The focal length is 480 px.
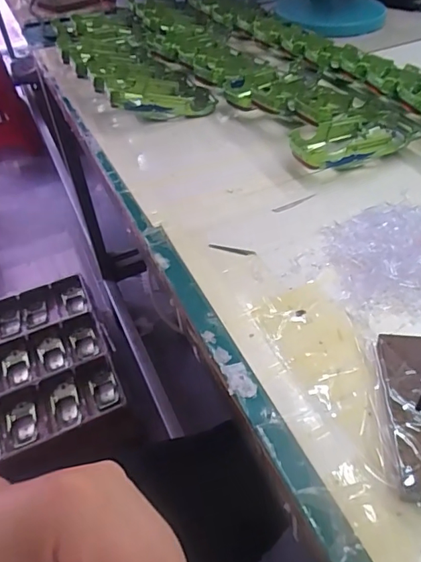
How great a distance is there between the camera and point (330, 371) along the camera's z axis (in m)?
0.311

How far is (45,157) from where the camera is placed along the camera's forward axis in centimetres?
203.1

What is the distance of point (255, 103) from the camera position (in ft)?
1.675

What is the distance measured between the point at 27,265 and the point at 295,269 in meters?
1.519

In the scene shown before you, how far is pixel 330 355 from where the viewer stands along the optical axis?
12.58 inches

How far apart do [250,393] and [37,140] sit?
202.6 cm

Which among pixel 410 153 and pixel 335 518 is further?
pixel 410 153

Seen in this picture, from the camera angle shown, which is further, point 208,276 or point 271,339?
point 208,276

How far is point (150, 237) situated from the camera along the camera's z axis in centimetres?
42.4

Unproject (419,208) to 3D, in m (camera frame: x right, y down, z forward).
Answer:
(0.185, -0.065, 0.404)

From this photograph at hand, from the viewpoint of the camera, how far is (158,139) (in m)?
0.555

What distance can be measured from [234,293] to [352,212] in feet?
0.448

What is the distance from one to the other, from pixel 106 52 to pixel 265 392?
1.874ft

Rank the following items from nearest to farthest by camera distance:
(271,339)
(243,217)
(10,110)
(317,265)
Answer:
(271,339)
(317,265)
(243,217)
(10,110)

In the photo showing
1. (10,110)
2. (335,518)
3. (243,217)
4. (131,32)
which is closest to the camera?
(335,518)

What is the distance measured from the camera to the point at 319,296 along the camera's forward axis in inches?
13.96

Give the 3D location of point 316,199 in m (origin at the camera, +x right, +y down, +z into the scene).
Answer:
(0.101, -0.077, 0.439)

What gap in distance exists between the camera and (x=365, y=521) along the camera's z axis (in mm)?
249

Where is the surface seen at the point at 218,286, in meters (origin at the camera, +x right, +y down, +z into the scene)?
(0.007, 0.003, 0.372)

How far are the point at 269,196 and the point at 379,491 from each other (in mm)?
270

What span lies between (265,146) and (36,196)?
153.8 cm

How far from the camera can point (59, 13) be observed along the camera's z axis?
3.051ft

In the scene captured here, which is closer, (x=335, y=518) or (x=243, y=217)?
(x=335, y=518)
